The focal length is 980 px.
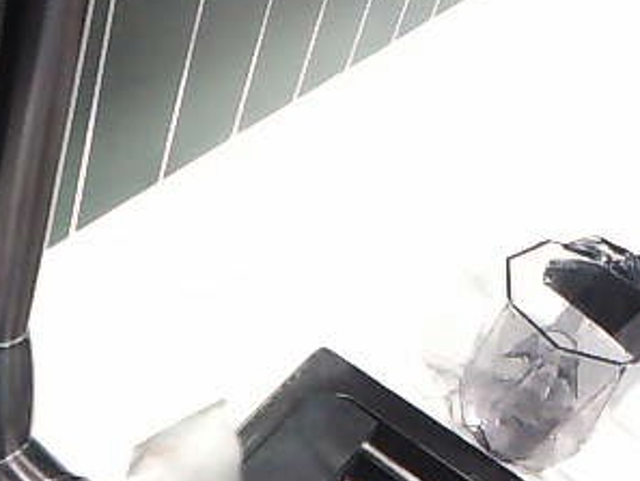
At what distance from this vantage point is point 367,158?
764mm

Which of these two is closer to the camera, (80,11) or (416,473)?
(80,11)

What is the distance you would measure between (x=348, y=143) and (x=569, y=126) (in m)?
0.236

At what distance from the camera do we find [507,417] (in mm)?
570

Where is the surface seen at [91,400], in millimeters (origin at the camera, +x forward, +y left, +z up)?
(503, 118, -83)

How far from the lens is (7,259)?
302mm

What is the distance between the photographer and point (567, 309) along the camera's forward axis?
0.570 meters

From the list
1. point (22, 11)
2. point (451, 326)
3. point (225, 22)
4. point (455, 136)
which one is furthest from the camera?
point (455, 136)

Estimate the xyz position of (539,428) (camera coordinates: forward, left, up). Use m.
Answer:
(0.561, -0.117, -0.101)

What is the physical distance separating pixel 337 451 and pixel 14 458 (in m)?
0.206

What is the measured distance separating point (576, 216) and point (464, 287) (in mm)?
158

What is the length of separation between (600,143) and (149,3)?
1.771 feet

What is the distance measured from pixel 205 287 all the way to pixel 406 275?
0.143 meters

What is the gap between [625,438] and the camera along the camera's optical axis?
0.604m

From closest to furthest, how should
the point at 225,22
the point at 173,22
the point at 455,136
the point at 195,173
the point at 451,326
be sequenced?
the point at 173,22 < the point at 225,22 < the point at 195,173 < the point at 451,326 < the point at 455,136

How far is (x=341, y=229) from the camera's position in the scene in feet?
2.235

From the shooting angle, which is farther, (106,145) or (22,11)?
(106,145)

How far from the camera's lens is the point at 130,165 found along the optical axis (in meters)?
0.526

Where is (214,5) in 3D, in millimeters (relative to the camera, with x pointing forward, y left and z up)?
(511, 56, 125)

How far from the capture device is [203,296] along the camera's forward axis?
589mm

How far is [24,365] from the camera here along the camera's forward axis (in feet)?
1.109

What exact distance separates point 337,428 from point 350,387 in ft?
0.111

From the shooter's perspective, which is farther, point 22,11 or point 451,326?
point 451,326
